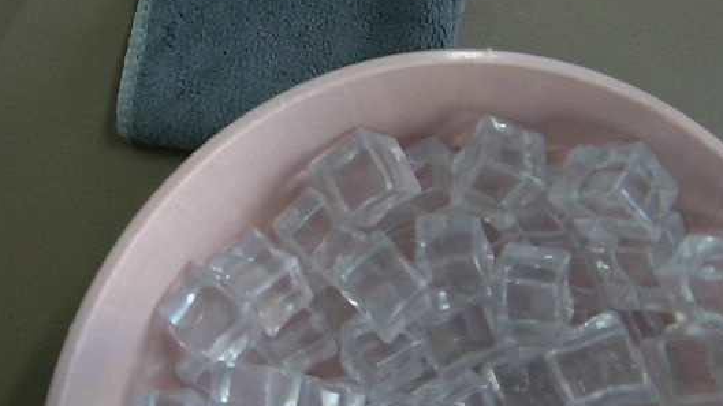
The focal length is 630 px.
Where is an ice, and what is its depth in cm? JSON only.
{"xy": [365, 175], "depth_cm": 18.8}
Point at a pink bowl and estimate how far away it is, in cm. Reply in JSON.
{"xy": [233, 185], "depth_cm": 17.7}
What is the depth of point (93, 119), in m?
0.242
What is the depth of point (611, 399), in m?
0.182
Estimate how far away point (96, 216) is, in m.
0.236
